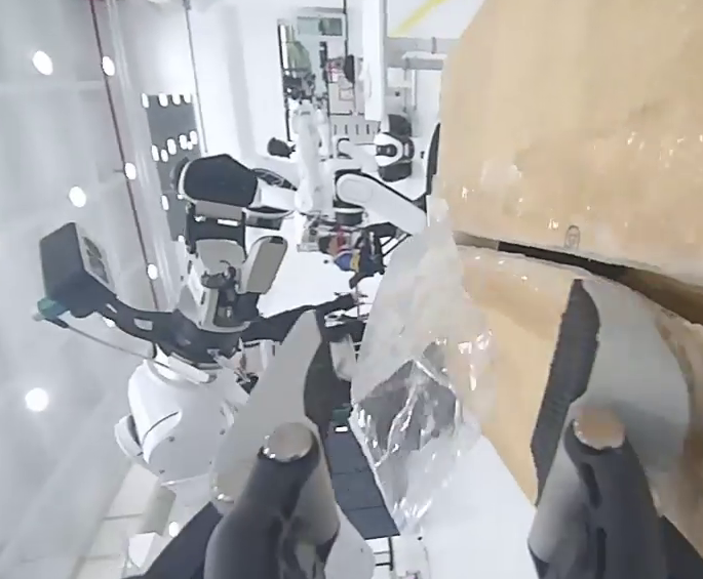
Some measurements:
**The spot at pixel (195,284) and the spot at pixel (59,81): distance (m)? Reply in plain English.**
The spot at pixel (195,284) and the spot at pixel (59,81) are 6.26 m apart.

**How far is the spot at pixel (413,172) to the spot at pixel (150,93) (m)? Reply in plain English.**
In the real scene, the spot at pixel (413,172) and the spot at pixel (150,93) are separated by 4.22 m, point to point.

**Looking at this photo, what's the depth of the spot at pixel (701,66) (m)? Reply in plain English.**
From where the picture was taken, the spot at pixel (701,66) is about 0.08 m away.

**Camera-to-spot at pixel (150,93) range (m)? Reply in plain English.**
The distance between the lens and the spot at pixel (150,93) is 6.93 m.

